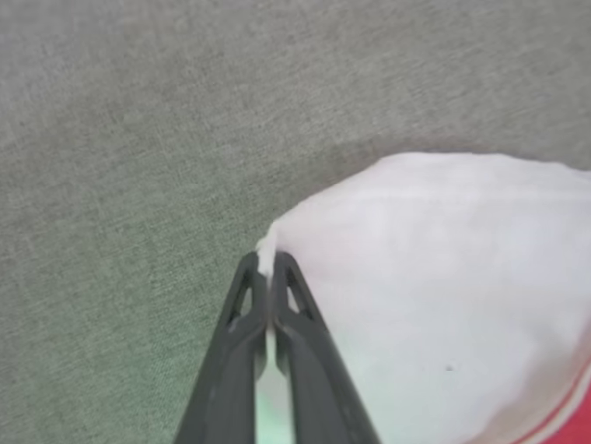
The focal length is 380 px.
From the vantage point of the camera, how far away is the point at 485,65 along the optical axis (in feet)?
0.50

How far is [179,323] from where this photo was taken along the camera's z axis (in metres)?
0.14

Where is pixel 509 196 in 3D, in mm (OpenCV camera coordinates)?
(83, -10, 151)

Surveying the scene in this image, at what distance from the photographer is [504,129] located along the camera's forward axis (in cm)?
15.4

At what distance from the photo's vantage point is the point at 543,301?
0.487 ft

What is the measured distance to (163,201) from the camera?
13.9 centimetres

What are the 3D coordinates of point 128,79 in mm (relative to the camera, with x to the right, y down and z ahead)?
(-64, -55, 138)

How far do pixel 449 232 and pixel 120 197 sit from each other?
4.96 inches

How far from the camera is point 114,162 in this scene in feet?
0.45

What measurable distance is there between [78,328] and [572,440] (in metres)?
0.19

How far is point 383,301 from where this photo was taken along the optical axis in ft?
0.49

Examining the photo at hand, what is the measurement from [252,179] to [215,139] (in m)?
0.02

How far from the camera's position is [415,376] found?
0.475 ft

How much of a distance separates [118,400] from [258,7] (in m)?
0.16

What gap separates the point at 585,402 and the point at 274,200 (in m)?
0.14

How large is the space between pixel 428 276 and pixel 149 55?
138 millimetres

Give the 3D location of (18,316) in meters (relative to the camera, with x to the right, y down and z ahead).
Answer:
(-0.105, 0.036, 0.135)

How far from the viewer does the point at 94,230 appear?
0.450 ft
